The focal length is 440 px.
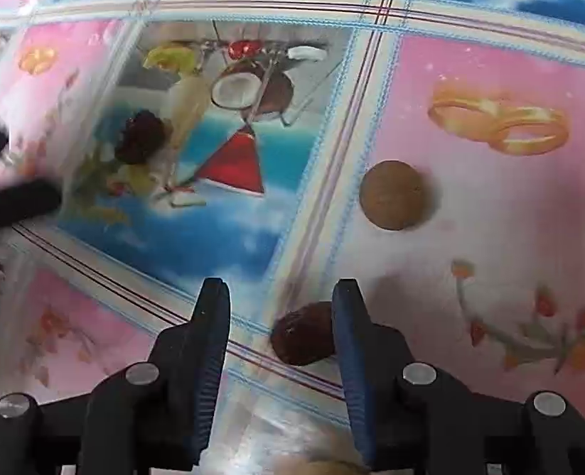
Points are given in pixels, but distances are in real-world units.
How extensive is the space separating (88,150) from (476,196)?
187mm

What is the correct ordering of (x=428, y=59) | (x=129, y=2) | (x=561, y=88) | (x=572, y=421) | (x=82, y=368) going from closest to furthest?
(x=572, y=421) < (x=561, y=88) < (x=428, y=59) < (x=82, y=368) < (x=129, y=2)

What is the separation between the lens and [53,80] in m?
0.239

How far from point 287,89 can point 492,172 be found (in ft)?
0.296

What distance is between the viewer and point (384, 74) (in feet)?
0.532

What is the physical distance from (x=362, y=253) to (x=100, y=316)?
118 millimetres

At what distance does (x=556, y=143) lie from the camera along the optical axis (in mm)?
135

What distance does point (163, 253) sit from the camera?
0.587 feet

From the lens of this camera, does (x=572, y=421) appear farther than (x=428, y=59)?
No

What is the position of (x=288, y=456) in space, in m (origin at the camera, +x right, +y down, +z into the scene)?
(-0.001, 0.078, 0.142)

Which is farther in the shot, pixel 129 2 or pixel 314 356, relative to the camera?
pixel 129 2

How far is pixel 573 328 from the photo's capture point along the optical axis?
0.398 feet

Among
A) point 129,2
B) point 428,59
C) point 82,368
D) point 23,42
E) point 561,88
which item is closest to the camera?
point 561,88

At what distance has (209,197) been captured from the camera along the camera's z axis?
17.7cm

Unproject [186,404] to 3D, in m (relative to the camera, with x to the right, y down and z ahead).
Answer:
(-0.019, 0.031, 0.076)

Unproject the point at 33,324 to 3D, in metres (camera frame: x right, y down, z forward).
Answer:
(-0.131, 0.049, 0.195)

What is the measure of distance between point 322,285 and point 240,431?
0.205ft

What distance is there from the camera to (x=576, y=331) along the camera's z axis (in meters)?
0.121

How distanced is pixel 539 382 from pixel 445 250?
0.186ft

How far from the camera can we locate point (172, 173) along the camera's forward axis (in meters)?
0.187

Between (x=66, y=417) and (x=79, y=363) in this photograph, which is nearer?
(x=66, y=417)

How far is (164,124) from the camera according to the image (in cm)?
19.5

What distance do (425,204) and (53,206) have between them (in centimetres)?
13.3
